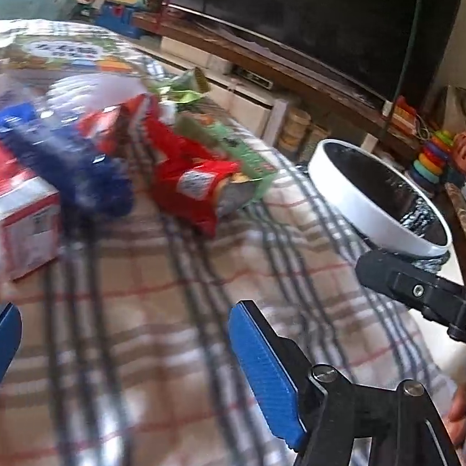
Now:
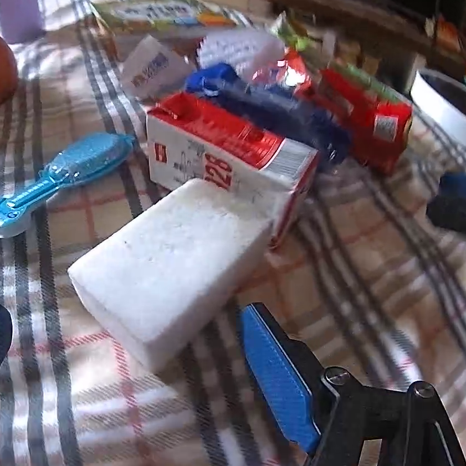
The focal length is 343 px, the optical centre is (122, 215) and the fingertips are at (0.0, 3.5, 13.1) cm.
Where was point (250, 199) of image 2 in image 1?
out of view
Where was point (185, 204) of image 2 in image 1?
out of view
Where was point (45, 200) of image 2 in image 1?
out of view
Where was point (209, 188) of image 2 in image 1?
out of view
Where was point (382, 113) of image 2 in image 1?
[198, 169]
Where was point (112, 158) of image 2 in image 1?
out of view
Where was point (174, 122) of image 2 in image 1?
out of view
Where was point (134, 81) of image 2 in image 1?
out of view
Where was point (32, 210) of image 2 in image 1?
out of view
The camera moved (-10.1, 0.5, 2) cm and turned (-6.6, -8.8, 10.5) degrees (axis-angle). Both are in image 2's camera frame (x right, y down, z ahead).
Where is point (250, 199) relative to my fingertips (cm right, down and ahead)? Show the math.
Same point in image 1: out of view, so can't triangulate
Estimated depth ≈ 14.5 cm
Right of the camera ≈ 5.7 cm
Down from the camera ≈ -0.7 cm
Offset = (right, down, depth) - fingertips = (5.7, -0.7, 14.5) - (0.0, 3.5, 13.1) = (5.7, -4.2, 1.4) cm
Would closing now pinch that exact spot? no
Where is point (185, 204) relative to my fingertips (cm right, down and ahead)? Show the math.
Same point in image 1: out of view, so can't triangulate
Estimated depth ≈ 14.9 cm
Right of the camera = (x - centre x) · depth / focal length = (185 - 122) · 14.9 / 343 = 2.7 cm
Down from the camera = (y - centre y) · depth / focal length = (204 - 215) · 14.9 / 343 = -0.5 cm
Offset = (right, down, depth) - fingertips = (2.7, -0.5, 14.9) - (0.0, 3.5, 13.1) = (2.7, -4.0, 1.8) cm
Would closing now pinch that exact spot? no
